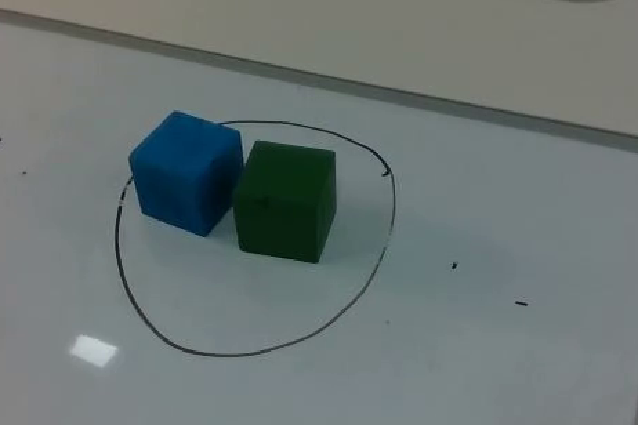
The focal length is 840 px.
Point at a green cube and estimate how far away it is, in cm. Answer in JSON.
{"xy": [286, 200], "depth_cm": 46.5}
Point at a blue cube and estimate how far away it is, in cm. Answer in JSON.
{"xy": [184, 170], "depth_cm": 48.5}
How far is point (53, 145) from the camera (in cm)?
58.8
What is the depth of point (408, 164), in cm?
55.8
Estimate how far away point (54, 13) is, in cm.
71.0
